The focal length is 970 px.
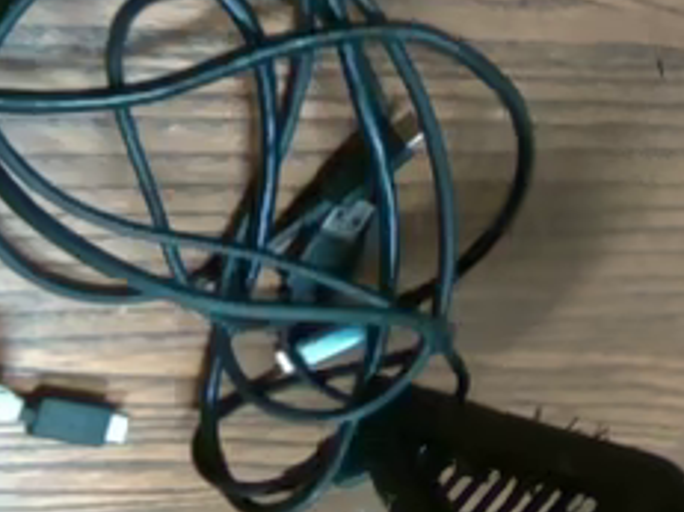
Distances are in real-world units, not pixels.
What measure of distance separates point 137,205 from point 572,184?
14.1 cm

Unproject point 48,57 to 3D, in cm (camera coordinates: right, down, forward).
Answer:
(-6.4, -4.3, 20.9)

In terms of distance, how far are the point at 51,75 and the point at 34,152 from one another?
1.9 centimetres

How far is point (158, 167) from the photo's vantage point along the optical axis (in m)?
0.235

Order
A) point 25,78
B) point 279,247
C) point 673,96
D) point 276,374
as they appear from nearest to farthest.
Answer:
1. point 25,78
2. point 279,247
3. point 276,374
4. point 673,96

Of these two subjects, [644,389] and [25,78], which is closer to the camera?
[25,78]

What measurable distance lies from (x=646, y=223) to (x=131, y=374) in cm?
18.1

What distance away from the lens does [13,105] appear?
0.668ft

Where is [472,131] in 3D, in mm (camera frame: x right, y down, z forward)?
(37, -36, 276)

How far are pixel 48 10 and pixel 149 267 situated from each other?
2.86 inches

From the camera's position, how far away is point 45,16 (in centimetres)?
20.4

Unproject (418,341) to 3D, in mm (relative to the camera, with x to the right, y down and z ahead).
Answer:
(22, 25, 282)

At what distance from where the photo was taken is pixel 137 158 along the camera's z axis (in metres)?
0.228

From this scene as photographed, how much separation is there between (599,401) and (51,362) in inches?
8.51

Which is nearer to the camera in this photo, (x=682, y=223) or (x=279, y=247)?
(x=279, y=247)

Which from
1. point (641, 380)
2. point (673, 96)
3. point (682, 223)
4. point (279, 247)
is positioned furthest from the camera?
point (641, 380)

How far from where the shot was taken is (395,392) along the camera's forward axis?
0.257 metres

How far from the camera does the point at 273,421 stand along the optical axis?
298 mm

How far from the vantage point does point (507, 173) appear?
0.953 feet

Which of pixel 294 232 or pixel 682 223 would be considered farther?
pixel 682 223

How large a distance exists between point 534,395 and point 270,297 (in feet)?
0.433

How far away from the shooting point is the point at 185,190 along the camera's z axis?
242mm

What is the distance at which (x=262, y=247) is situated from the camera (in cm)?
25.2
